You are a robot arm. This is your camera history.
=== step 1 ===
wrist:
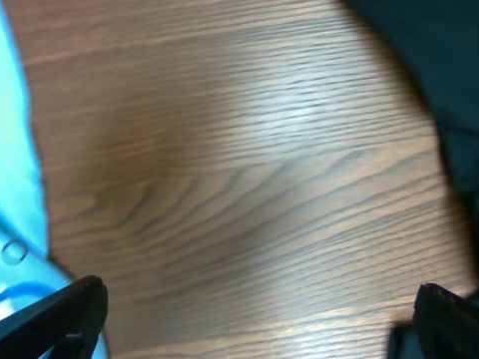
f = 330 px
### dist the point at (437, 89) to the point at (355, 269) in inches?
5.6

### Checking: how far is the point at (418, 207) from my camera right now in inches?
9.1

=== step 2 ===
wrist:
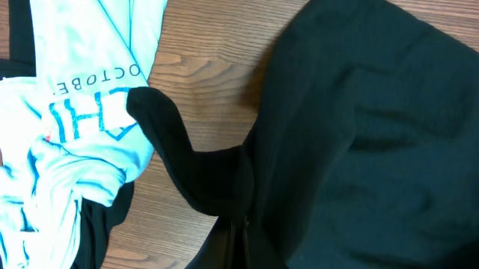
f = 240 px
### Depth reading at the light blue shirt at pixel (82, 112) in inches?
11.7

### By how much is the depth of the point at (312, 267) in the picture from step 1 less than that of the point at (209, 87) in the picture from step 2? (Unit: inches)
3.1

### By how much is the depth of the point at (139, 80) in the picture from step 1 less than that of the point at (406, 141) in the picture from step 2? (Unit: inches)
3.2

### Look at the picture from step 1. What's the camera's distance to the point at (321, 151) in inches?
8.8

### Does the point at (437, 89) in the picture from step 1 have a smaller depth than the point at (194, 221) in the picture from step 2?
yes

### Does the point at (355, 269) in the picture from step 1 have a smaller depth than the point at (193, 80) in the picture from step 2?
yes

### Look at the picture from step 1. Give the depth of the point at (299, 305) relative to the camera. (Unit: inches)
9.5

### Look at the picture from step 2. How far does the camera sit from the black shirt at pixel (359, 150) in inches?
11.8

